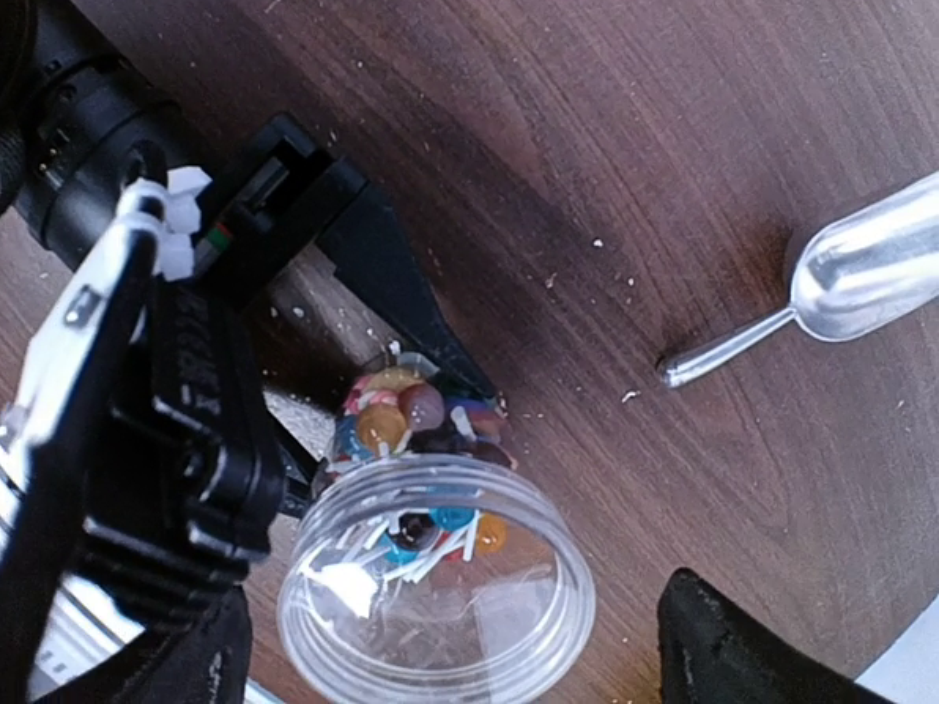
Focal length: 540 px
Give the depth of the metal scoop at (867, 270) relative to the camera. Roughly is fine.
192 mm
Tell me the sideways offset of the metal scoop at (867, 270) relative to the end effector. Roughly is fine.
right by 194 mm
Operator here: in the gripper camera, should I jog up or down to aim at the metal scoop at (867, 270)?
up
